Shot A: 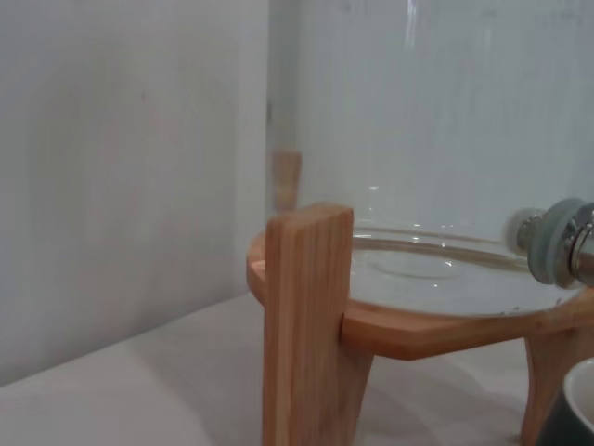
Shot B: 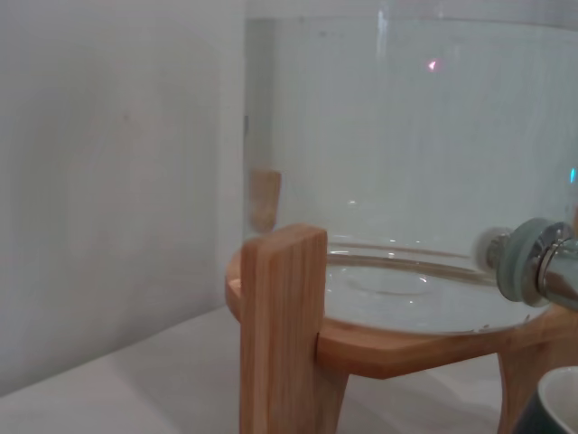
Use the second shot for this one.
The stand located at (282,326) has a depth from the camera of 19 centimeters.
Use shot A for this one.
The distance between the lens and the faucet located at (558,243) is 19 centimeters.
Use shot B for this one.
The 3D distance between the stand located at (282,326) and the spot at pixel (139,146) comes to 24 centimeters.
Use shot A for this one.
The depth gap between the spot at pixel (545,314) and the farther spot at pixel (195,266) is 22 centimeters.
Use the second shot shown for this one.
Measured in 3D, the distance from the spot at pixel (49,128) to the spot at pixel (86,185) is 4 centimeters.
